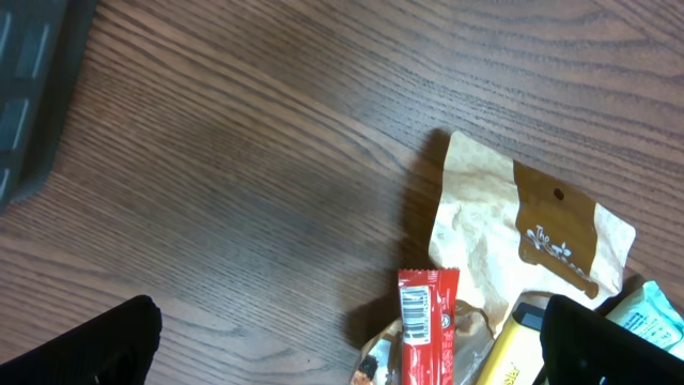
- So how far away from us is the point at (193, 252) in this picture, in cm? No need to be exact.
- 23 cm
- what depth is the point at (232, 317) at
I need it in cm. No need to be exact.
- 24 cm
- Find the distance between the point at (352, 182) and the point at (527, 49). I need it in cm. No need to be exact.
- 13 cm
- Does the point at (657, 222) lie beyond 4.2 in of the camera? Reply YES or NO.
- YES
